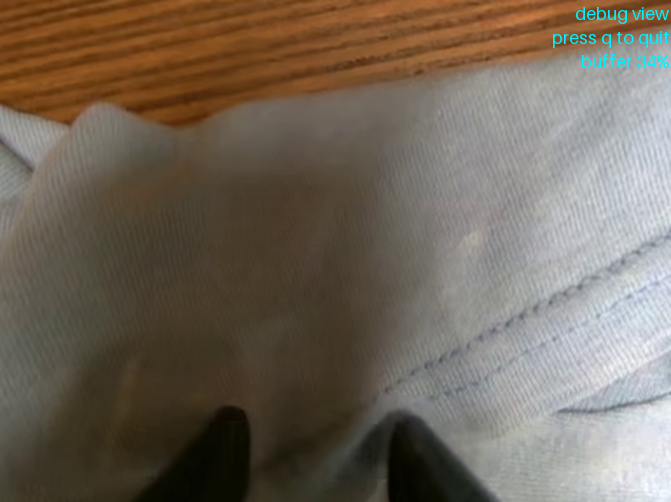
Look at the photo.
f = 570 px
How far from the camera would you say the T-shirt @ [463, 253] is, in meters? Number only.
0.093
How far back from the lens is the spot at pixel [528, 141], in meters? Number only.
0.092
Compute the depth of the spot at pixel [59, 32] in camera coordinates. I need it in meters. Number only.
0.106
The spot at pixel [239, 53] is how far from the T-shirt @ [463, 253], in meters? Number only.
0.055
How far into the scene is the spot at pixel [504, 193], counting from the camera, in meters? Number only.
0.092
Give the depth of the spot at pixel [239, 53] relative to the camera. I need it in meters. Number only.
0.105
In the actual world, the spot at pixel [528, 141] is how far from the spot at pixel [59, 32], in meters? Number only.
0.088
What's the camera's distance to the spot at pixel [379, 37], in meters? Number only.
0.105
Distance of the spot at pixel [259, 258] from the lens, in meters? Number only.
0.097
